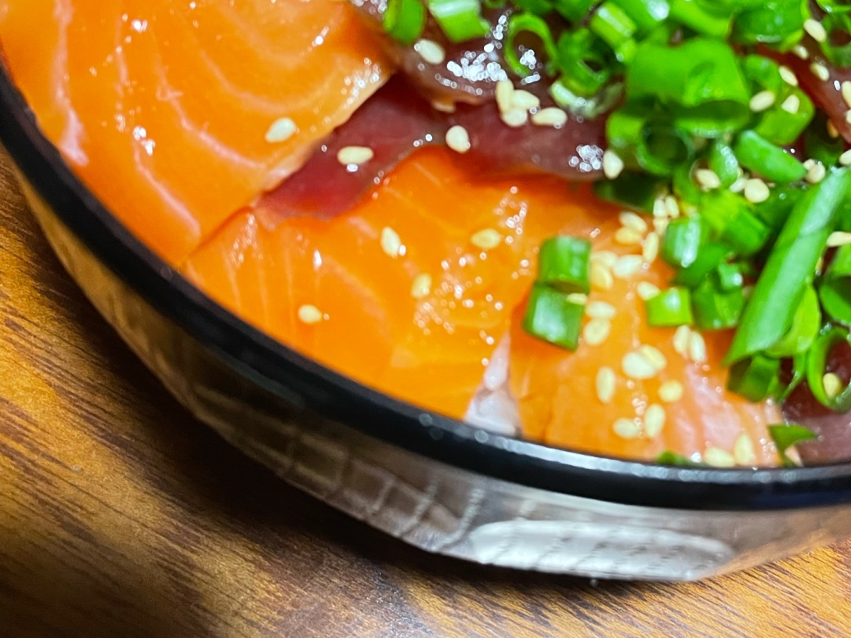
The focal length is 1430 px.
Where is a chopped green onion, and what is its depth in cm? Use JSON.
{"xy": [791, 264], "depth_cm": 16.1}
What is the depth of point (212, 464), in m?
0.19
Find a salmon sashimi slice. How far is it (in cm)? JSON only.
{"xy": [398, 275], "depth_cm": 16.5}
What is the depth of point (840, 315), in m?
0.16
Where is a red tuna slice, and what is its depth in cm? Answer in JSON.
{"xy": [420, 129], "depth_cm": 16.8}
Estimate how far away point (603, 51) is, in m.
0.16
